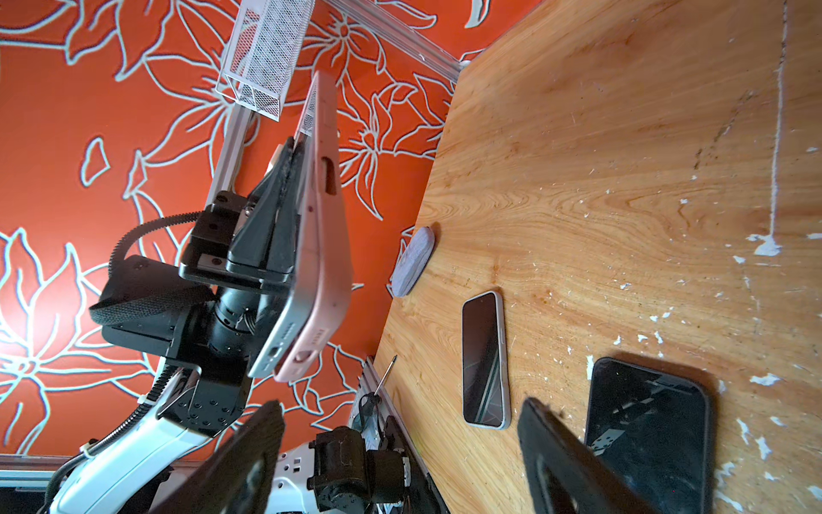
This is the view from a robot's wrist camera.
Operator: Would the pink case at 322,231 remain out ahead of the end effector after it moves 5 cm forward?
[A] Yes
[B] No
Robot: B
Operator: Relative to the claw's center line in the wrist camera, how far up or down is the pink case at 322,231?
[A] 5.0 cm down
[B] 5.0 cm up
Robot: B
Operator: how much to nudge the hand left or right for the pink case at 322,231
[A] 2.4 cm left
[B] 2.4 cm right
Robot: A
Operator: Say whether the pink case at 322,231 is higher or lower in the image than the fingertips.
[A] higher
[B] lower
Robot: A
